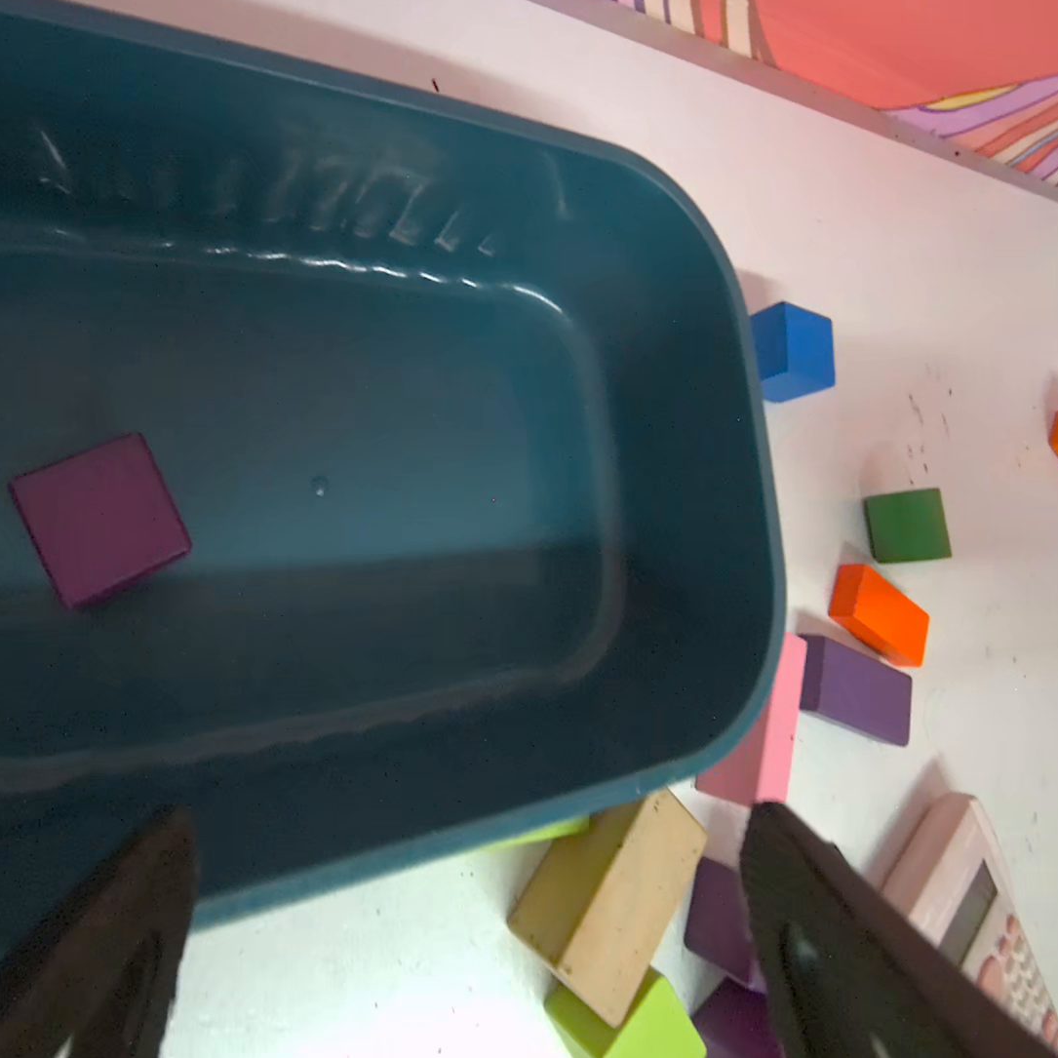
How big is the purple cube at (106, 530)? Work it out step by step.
Physical size ≈ 3.0 cm
Edge pixels: (72, 456), (131, 585)
Size in the image = sqrt((131 - 72)^2 + (585 - 456)^2) = 142 px
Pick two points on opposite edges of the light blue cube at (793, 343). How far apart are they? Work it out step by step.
Physical size ≈ 3.7 cm
Edge pixels: (787, 303), (802, 395)
Size in the image = sqrt((802 - 787)^2 + (395 - 303)^2) = 93 px
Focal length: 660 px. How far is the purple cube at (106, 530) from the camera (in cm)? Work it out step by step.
Distance from the camera = focal length * physical size / size in the image = 660 * 3.0 / 142 = 13.9 cm
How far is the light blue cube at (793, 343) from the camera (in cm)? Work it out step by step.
Distance from the camera = focal length * physical size / size in the image = 660 * 3.7 / 93 = 26.3 cm
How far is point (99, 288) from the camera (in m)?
0.18
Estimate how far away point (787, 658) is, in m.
0.24
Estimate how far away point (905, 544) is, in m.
0.30
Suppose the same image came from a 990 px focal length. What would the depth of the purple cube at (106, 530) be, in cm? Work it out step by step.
Distance from the camera = focal length * physical size / size in the image = 990 * 3.0 / 142 = 20.9 cm
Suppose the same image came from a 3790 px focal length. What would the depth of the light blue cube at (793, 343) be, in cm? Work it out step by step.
Distance from the camera = focal length * physical size / size in the image = 3790 * 3.7 / 93 = 150.8 cm
